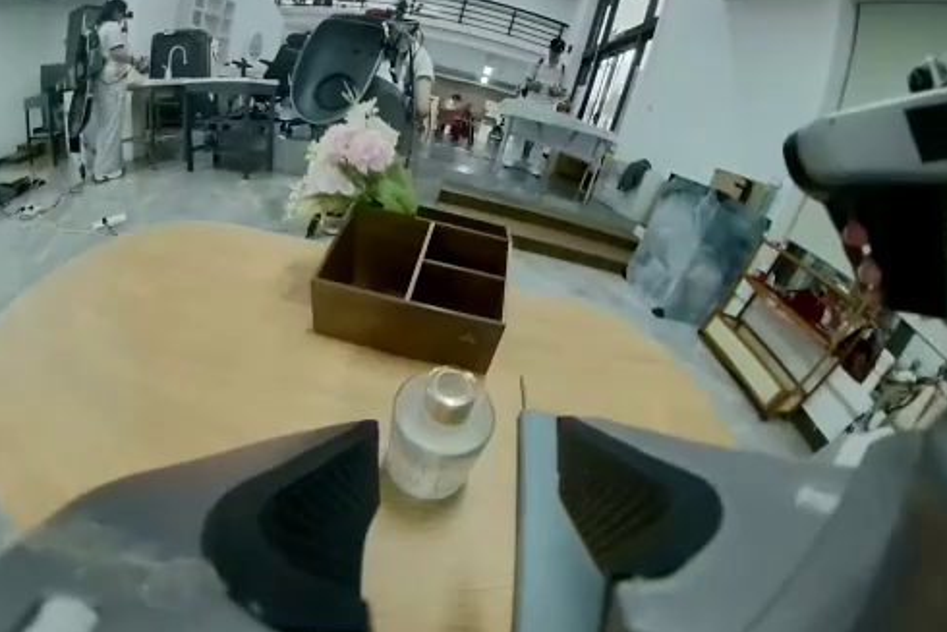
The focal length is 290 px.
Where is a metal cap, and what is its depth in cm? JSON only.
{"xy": [451, 393], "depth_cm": 15.7}
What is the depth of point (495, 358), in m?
0.319
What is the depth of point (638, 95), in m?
2.732
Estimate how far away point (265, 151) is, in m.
2.049
